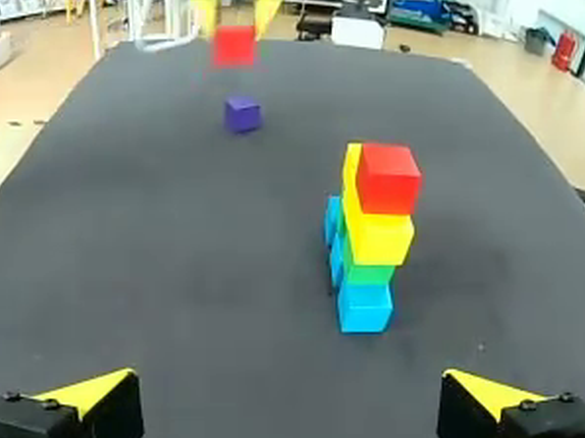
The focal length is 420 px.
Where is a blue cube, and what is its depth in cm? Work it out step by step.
Pixel: (364, 305)
Edges: (338, 308), (391, 308)
Span in the image = 391 - 338 = 53 px
Physical span ≈ 3.5 cm
Depth = focal length * physical span / span in the image = 420 * 3.5 / 53 = 27.7 cm
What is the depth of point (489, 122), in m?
0.560
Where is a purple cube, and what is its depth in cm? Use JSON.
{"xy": [242, 112], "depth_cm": 44.4}
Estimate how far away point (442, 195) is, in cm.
41.4
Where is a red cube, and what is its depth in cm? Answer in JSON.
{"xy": [391, 177], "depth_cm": 22.5}
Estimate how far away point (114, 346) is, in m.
0.253
